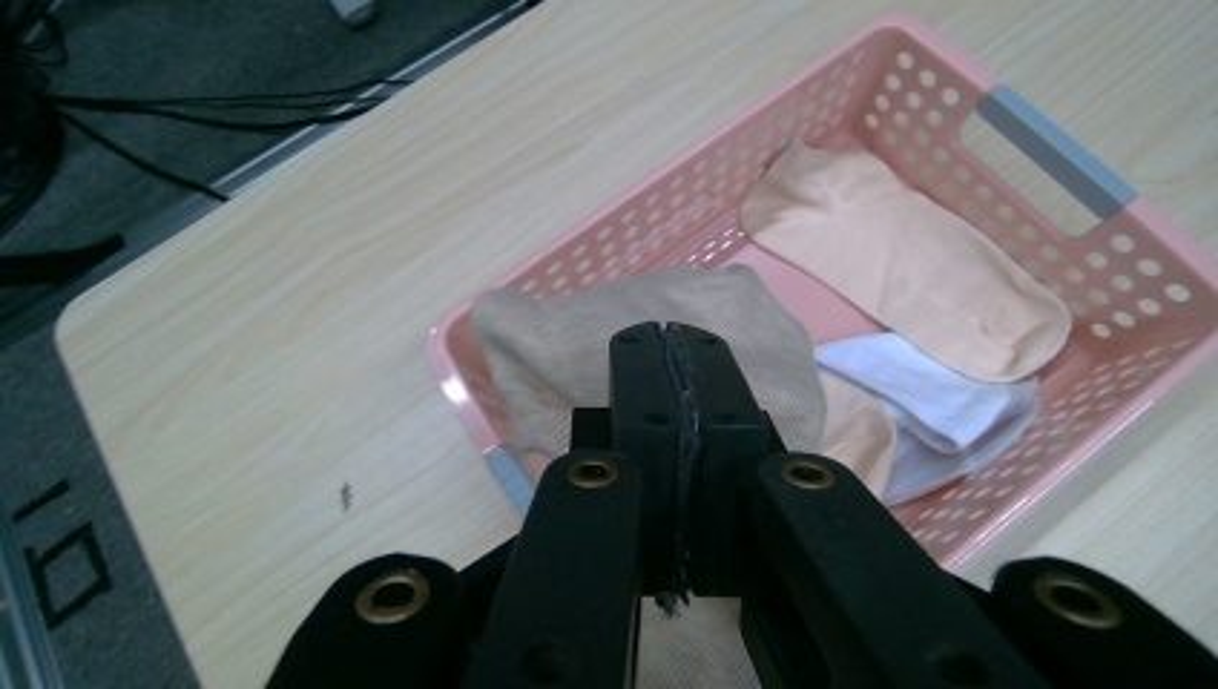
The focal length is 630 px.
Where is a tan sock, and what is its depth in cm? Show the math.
Location: (831, 211)
Edges: (770, 170), (1054, 355)
Size in pixels = √((1054 - 770)² + (355 - 170)²) = 339 px
Real size ≈ 17.9 cm
Depth = focal length × real size / size in pixels = 630 × 17.9 / 339 = 33.3 cm
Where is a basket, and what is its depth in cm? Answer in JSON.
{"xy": [894, 93], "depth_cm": 34.1}
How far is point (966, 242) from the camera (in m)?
0.35
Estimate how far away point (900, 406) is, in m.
0.30
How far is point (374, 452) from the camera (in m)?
0.36
